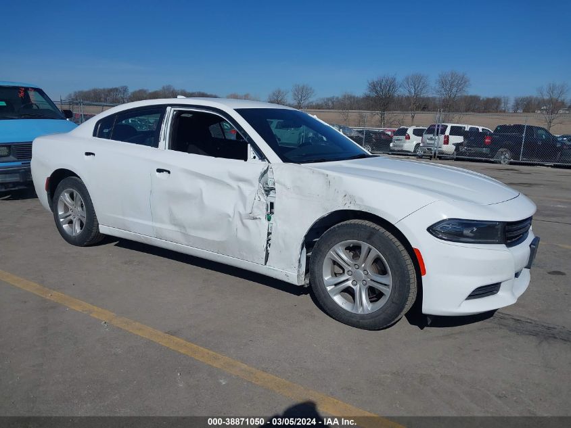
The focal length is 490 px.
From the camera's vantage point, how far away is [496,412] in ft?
8.92

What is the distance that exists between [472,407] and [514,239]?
4.36 feet

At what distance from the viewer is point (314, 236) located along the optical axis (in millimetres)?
3963

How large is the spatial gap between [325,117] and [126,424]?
4704 centimetres

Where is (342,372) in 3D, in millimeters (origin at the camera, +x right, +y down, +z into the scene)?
(359, 999, 3100)

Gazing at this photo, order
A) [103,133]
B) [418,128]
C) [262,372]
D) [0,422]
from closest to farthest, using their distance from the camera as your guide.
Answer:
[0,422] → [262,372] → [103,133] → [418,128]

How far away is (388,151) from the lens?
80.6 feet

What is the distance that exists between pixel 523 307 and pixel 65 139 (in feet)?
16.2

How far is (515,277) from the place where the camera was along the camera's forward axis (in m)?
3.61

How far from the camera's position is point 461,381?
303 cm

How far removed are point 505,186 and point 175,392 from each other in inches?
123

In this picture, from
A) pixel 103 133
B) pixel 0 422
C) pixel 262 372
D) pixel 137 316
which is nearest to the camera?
pixel 0 422

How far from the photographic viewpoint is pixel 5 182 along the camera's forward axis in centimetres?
794

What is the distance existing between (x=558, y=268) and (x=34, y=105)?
361 inches

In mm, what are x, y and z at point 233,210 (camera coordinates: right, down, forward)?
(-436, -28, 4101)

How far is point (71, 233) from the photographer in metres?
5.65

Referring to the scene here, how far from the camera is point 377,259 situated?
359cm

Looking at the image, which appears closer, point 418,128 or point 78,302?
point 78,302

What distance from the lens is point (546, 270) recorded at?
5193mm

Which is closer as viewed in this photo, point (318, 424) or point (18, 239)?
point (318, 424)

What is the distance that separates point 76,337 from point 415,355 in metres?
2.37

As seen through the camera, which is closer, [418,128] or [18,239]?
[18,239]

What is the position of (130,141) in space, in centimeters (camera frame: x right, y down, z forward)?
(-158, -73, 500)
